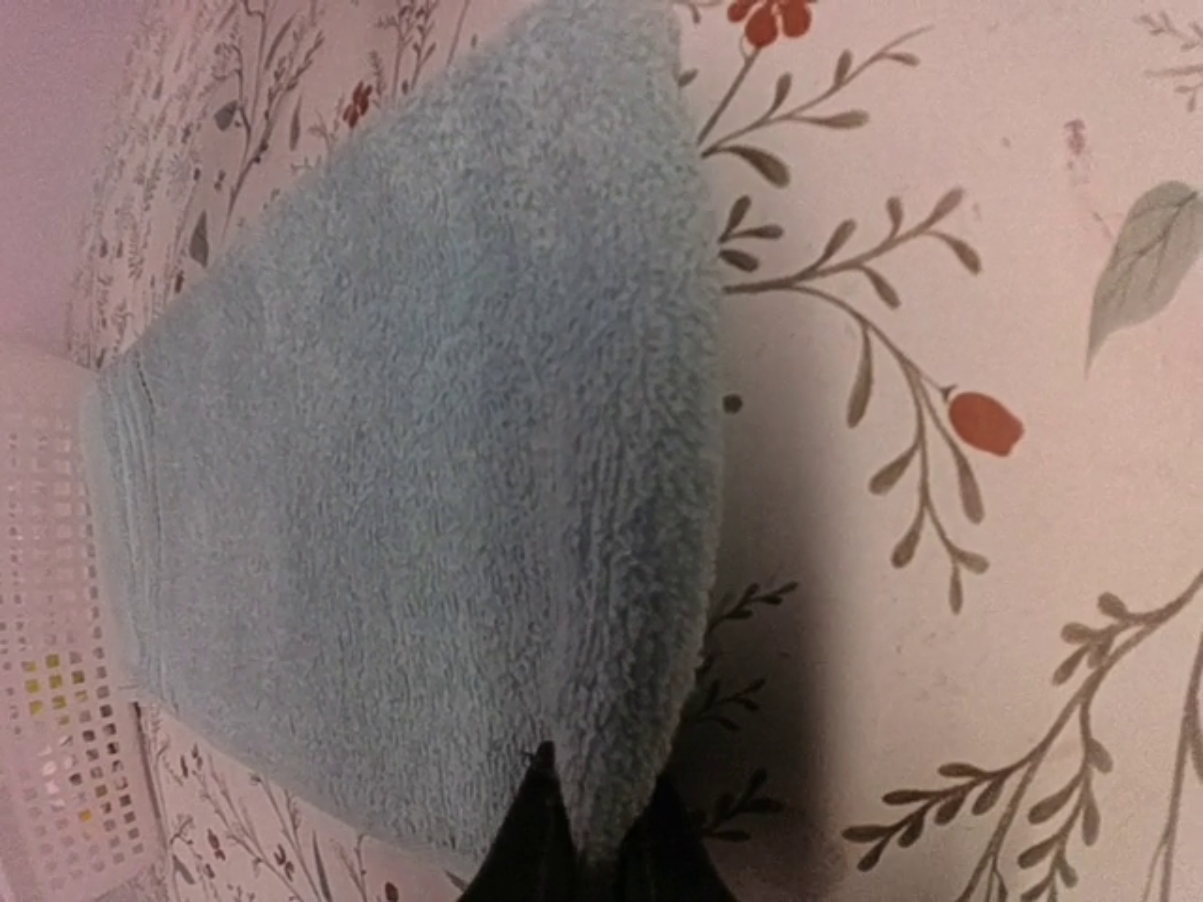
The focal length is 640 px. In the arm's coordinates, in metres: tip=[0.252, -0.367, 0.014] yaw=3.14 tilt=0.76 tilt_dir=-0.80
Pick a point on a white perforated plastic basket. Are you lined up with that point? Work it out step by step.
White perforated plastic basket: pixel (81, 731)
Going straight down, the gripper lands at: (628, 747)
Error right in the image ≈ -0.292 m
Error up in the image ≈ -0.081 m (measured parallel to the ground, though from here the point appears above the landing spot)
Image right, in the arm's axes = (cos(yaw), sin(yaw)) = (cos(3.14), sin(3.14)) = (-1.000, 0.002)
Image up, in the arm's axes = (-sin(yaw), cos(yaw)) = (-0.002, -1.000)
Move = error right * image right + error up * image up = -0.292 * (-1.000, 0.002) + (-0.081) * (-0.002, -1.000) = (0.292, 0.080) m
Goal = tip + move = (0.252, -0.367) + (0.292, 0.080) = (0.544, -0.287) m
Length of the move = sqrt(0.292^2 + 0.080^2) = 0.303 m
Lined up (within 0.02 m)? 0.303 >= 0.02, so no
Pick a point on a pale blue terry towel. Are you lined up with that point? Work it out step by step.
Pale blue terry towel: pixel (403, 465)
Going straight down, the gripper lands at: (628, 747)
Error right in the image ≈ -0.042 m
Error up in the image ≈ 0.049 m
Image right, in the arm's axes = (cos(yaw), sin(yaw)) = (cos(3.14), sin(3.14)) = (-1.000, 0.002)
Image up, in the arm's axes = (-sin(yaw), cos(yaw)) = (-0.002, -1.000)
Move = error right * image right + error up * image up = -0.042 * (-1.000, 0.002) + 0.049 * (-0.002, -1.000) = (0.042, -0.049) m
Goal = tip + move = (0.252, -0.367) + (0.042, -0.049) = (0.294, -0.416) m
Length of the move = sqrt(0.042^2 + (-0.049)^2) = 0.065 m
Lined up (within 0.02 m)? 0.065 >= 0.02, so no
